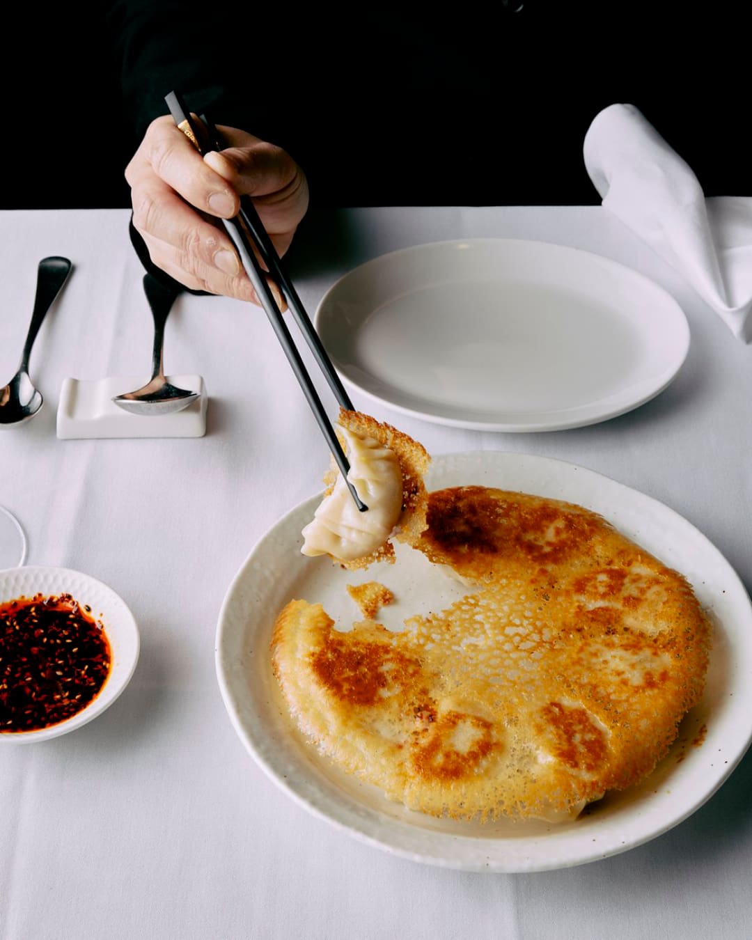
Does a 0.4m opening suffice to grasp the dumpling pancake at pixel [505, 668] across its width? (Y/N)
Y

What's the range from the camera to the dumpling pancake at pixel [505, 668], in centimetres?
approx. 59.6cm

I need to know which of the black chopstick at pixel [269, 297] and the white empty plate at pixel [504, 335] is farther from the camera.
the white empty plate

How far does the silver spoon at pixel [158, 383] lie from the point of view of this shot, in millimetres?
approx. 759mm

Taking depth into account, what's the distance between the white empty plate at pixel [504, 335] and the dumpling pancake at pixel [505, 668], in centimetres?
approx. 28.7cm

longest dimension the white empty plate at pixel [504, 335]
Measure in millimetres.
approx. 228mm

